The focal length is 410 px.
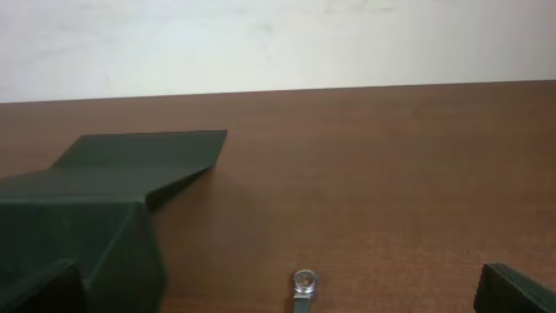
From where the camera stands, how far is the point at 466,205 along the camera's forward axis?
0.389m

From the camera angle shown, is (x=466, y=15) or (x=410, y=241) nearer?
(x=410, y=241)

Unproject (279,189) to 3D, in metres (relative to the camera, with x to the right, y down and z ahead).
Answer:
(0.002, 0.035, 0.433)

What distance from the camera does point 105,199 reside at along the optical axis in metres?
0.303

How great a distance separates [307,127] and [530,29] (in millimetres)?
347

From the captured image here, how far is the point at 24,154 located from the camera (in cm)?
53.4

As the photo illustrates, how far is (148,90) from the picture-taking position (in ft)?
2.180

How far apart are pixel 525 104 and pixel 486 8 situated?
0.143m

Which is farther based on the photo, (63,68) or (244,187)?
(63,68)

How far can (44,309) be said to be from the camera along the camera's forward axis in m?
0.082

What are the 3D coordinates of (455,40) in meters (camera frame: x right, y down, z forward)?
(0.257, -0.168, 0.577)

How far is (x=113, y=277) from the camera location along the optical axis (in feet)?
0.789

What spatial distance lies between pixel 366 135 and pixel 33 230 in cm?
36.5

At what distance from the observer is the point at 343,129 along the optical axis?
20.59 inches

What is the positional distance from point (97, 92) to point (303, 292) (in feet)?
1.716

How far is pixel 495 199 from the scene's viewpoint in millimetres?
392

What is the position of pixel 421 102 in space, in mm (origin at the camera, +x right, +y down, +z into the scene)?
(203, -77, 569)

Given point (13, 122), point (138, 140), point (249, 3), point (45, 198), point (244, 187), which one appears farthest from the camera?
point (13, 122)

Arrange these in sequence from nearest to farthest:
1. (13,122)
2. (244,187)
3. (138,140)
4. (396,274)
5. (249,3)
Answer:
(396,274) < (244,187) < (138,140) < (249,3) < (13,122)

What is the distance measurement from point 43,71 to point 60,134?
6.25 inches

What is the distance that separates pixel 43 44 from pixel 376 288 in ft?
2.020

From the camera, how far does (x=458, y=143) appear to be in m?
0.477
